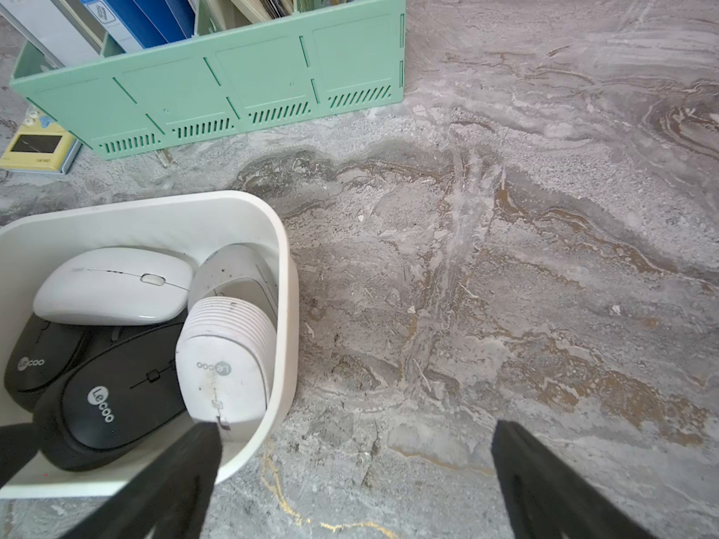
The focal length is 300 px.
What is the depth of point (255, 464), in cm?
21.1
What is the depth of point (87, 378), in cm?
19.3
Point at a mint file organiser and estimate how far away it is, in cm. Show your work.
Location: (235, 80)
Endpoints: (37, 107), (404, 47)
Apparent size = √((404 − 37)² + (107 − 47)²) = 372 px
True size ≈ 32.8 cm
Depth = focal length × true size ÷ apparent size = 300 × 32.8 ÷ 372 = 26.5 cm
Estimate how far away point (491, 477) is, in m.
0.193
